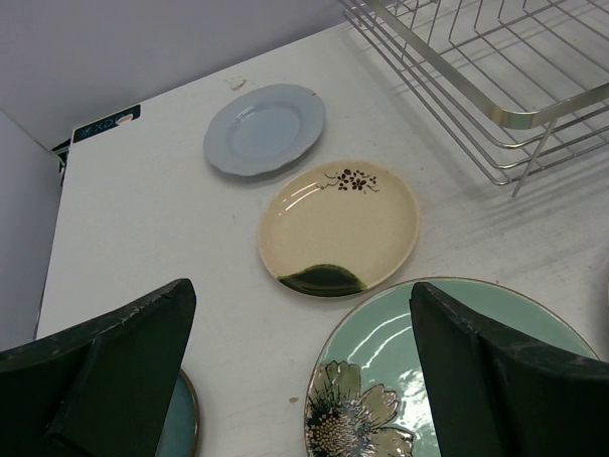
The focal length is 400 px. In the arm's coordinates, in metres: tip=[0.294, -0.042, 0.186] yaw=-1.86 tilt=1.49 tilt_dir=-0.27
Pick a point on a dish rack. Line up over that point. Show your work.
Dish rack: at (530, 83)
Where the gripper would land: (360, 397)
Offset right in the picture ≈ 0.203 m
Offset up in the picture ≈ 0.313 m
Picture right, in the arm's axes = (cos(yaw), sin(yaw)) = (cos(-1.86), sin(-1.86)) = (-0.285, -0.958)
Picture up, in the arm's axes = (-sin(yaw), cos(yaw)) = (0.958, -0.285)
Move = offset right × picture right + offset up × picture up = 0.203 × (-0.285, -0.958) + 0.313 × (0.958, -0.285) = (0.242, -0.284) m
Goal = tip + move = (0.294, -0.042) + (0.242, -0.284) = (0.536, -0.326) m
Length of the move = √(0.242² + (-0.284)²) = 0.373 m
Lined up before moving (within 0.02 m)? 0.373 ≥ 0.02, so no
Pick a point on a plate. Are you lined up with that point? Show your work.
Plate: at (338, 229)
Where the gripper would land: (360, 397)
Offset right in the picture ≈ -0.012 m
Offset up in the picture ≈ 0.155 m
Picture right, in the arm's axes = (cos(yaw), sin(yaw)) = (cos(-1.86), sin(-1.86)) = (-0.285, -0.958)
Picture up, in the arm's axes = (-sin(yaw), cos(yaw)) = (0.958, -0.285)
Move = offset right × picture right + offset up × picture up = -0.012 × (-0.285, -0.958) + 0.155 × (0.958, -0.285) = (0.152, -0.033) m
Goal = tip + move = (0.294, -0.042) + (0.152, -0.033) = (0.446, -0.075) m
Length of the move = √(0.152² + (-0.033)²) = 0.156 m
Lined up (within 0.02 m)? 0.156 ≥ 0.02, so no
